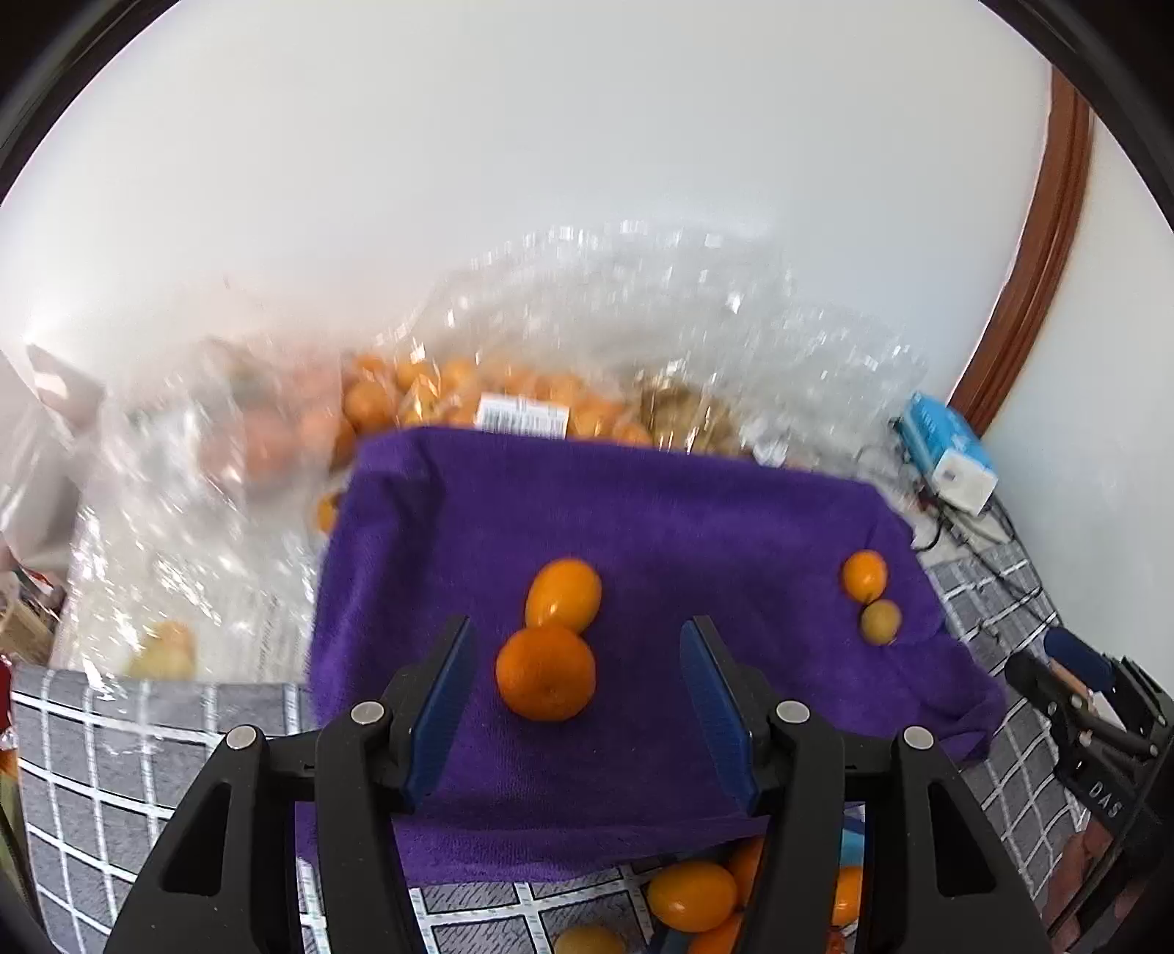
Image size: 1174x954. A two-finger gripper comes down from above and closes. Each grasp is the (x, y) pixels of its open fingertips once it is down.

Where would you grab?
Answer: [[473, 663], [613, 703]]

